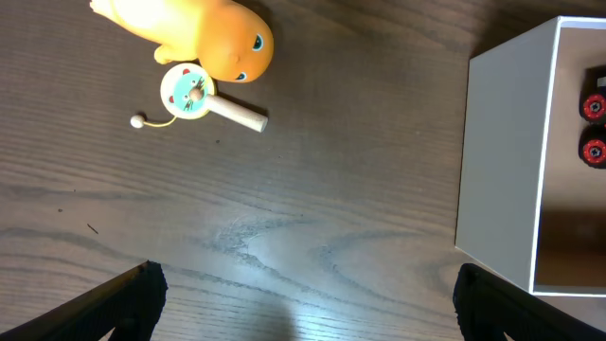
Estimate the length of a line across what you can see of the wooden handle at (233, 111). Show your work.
True span ≈ 5.9 cm
Endpoints: (205, 99), (265, 125)
Span in pixels = √((265 - 205)² + (125 - 99)²) = 65 px
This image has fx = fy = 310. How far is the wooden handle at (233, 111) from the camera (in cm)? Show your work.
Distance = focal length · true span / span in pixels = 310 · 5.9 / 65 = 28.1 cm
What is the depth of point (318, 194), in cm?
30.0
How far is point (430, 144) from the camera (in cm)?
30.0
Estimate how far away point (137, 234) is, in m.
0.298
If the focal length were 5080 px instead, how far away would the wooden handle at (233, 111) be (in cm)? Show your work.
Distance = focal length · true span / span in pixels = 5080 · 5.9 / 65 = 461.1 cm
